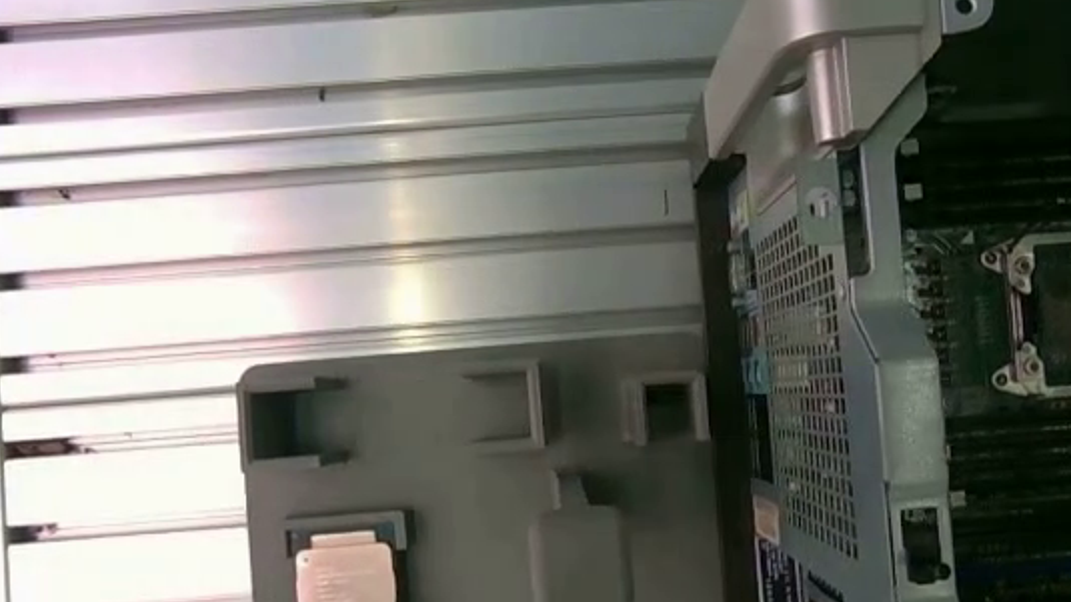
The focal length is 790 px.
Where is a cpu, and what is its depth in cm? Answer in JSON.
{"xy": [353, 585], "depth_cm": 34.8}
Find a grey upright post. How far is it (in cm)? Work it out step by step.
Location: (583, 549)
Edges: (529, 550), (627, 544)
Size in the image = sqrt((627 - 529)**2 + (550 - 544)**2) = 98 px
Real size ~ 2.8 cm
Depth = focal length * real size / size in the image = 790 * 2.8 / 98 = 22.6 cm
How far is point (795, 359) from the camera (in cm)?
28.1
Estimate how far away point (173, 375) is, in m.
0.372
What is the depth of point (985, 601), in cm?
31.5
